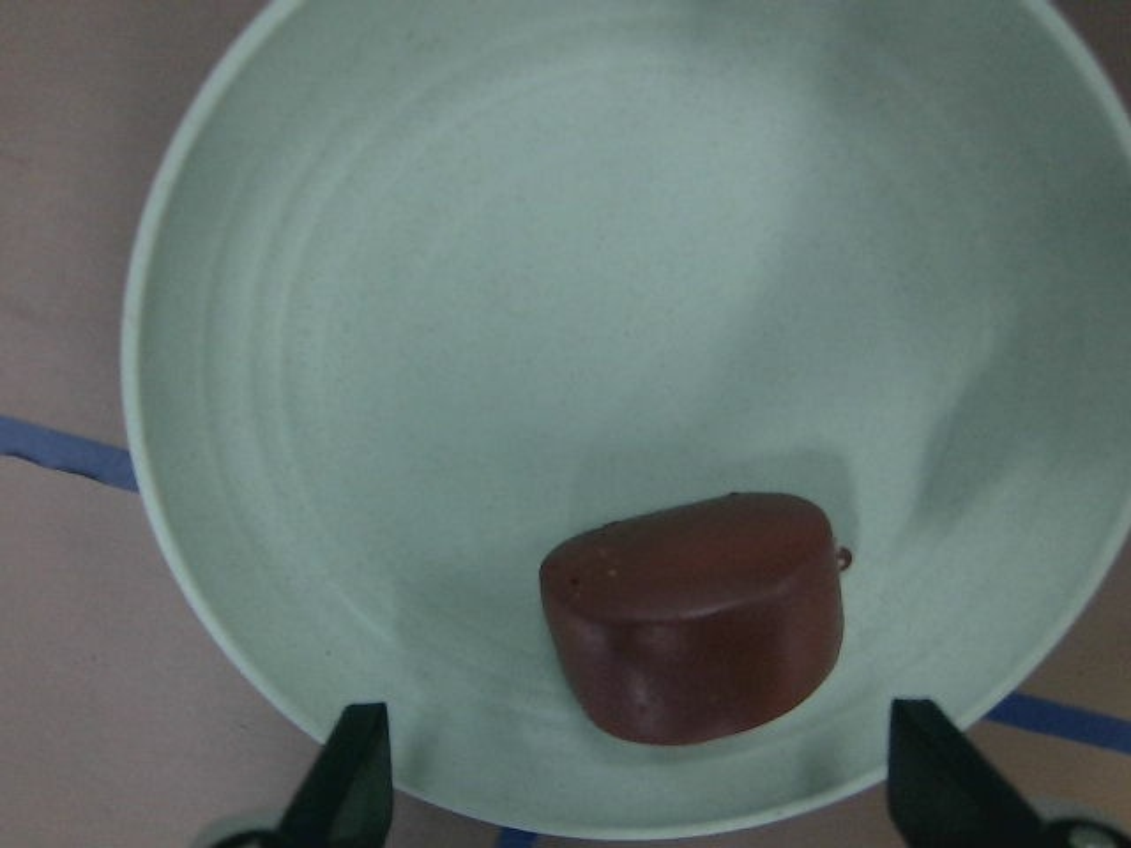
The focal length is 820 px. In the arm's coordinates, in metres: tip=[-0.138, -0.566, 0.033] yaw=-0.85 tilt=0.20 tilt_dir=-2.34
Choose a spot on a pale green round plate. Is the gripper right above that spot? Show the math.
Pale green round plate: at (500, 278)
Going straight down, the gripper lands at: (633, 715)
Error right in the image ~ -0.024 m
Error up in the image ~ 0.081 m
Image right, in the arm's axes = (cos(yaw), sin(yaw)) = (cos(-0.85), sin(-0.85)) = (0.660, -0.751)
Image up, in the arm's axes = (-sin(yaw), cos(yaw)) = (0.751, 0.660)
Move = error right * image right + error up * image up = -0.024 * (0.660, -0.751) + 0.081 * (0.751, 0.660) = (0.045, 0.071) m
New position = tip + move = (-0.138, -0.566) + (0.045, 0.071) = (-0.093, -0.495) m
Distance to move = sqrt(0.045**2 + 0.071**2) = 0.084 m
Lined up (within 0.02 m)? 0.084 >= 0.02, so no
